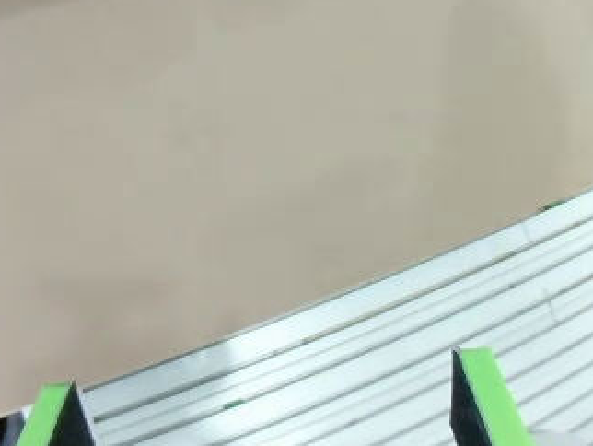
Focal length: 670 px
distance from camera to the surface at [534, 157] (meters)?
It's about 0.536 m away.

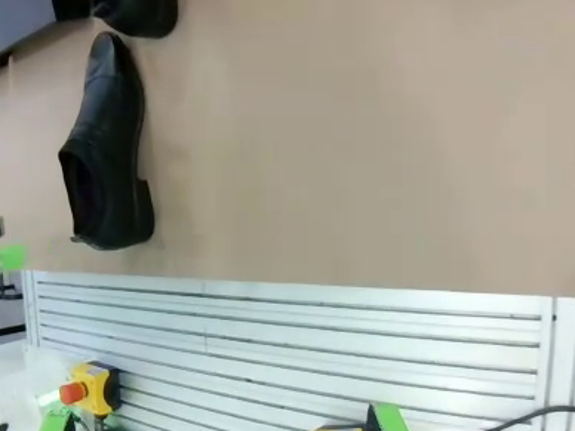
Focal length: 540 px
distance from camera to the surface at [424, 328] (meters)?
It's about 0.608 m away.

